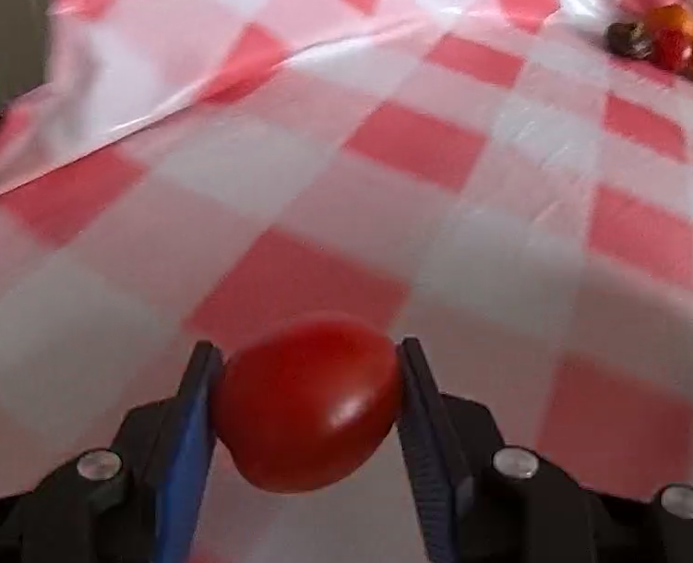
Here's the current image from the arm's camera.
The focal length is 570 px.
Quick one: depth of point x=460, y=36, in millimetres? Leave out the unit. 347
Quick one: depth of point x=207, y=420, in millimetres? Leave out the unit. 106
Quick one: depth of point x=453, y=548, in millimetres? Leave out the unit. 73
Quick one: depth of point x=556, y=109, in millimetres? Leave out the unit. 298
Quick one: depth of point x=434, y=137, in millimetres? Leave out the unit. 261
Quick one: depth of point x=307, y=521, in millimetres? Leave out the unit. 139
